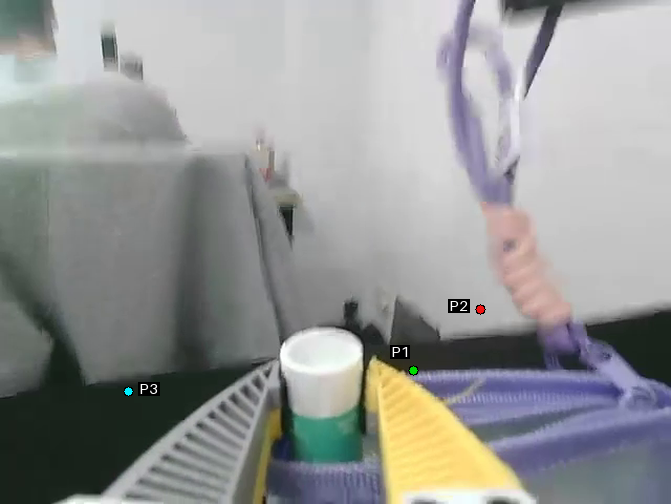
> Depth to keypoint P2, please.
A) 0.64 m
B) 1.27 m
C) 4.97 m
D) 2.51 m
B
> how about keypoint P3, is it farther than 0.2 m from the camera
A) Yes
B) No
A
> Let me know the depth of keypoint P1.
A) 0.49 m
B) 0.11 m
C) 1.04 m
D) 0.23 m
A
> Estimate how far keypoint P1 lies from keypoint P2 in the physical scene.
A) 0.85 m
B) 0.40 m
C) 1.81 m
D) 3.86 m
A
